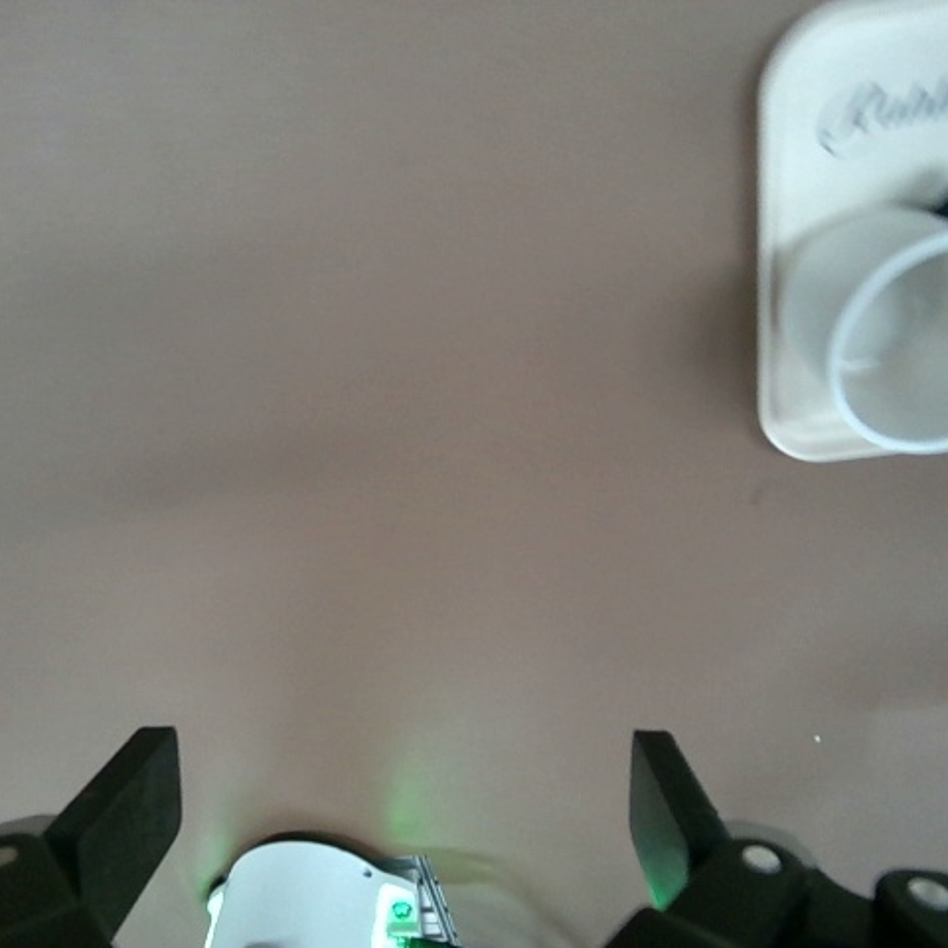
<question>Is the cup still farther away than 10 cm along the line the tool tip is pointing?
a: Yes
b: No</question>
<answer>a</answer>
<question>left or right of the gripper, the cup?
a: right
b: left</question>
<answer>a</answer>
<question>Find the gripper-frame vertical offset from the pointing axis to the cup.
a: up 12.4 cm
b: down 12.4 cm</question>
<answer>a</answer>
